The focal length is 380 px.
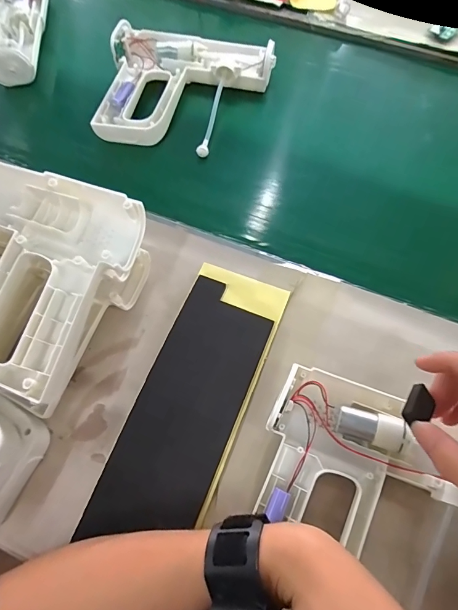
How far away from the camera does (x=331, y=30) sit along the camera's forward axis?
0.593 m

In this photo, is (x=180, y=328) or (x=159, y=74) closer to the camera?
(x=180, y=328)

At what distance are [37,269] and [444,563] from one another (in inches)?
17.52

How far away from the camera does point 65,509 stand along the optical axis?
321 millimetres

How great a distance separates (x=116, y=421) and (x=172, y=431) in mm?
57

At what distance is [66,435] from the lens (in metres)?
0.345

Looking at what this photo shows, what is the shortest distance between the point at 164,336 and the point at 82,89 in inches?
20.45

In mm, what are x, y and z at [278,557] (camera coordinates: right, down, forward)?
(29, 145, 213)

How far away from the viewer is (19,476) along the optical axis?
319mm

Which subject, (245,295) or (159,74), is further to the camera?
(159,74)

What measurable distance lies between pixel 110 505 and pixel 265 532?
0.152 metres

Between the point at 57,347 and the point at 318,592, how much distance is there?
0.773ft

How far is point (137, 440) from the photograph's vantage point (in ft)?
1.082

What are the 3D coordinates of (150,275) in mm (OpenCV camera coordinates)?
(-83, -31, 399)

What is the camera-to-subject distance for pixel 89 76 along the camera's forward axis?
651mm

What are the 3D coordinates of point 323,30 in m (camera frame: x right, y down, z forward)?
(0.148, -0.428, 0.594)

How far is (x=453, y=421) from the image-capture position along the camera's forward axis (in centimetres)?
27.8

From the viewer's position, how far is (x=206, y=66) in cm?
52.7

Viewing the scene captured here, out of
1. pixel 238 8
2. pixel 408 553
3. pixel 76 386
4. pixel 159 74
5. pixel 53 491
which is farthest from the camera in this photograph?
pixel 238 8

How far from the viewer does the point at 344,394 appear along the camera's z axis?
33.8 cm

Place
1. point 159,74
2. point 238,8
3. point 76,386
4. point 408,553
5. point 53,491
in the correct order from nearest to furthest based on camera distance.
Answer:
point 408,553 < point 53,491 < point 76,386 < point 159,74 < point 238,8

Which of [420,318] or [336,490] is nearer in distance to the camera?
[336,490]

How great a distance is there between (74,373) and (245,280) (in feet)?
0.633
